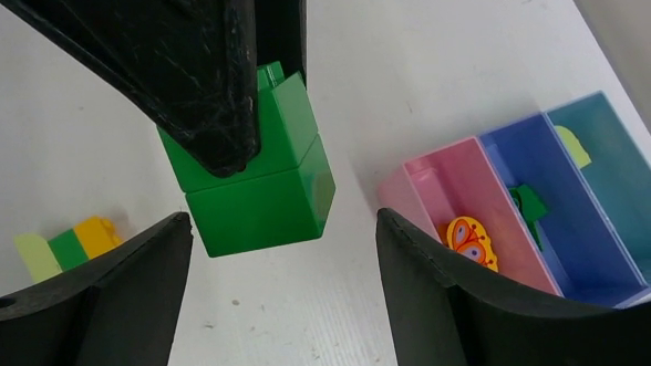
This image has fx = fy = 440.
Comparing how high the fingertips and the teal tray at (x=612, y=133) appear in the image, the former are lower.
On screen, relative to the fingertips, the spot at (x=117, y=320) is lower.
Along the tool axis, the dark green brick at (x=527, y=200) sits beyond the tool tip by 15.3 cm.
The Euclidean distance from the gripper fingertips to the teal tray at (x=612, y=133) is 39.6 cm.
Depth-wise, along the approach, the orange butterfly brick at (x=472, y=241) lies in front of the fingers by 10.6 cm.
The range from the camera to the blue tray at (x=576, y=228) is 38.5 cm.
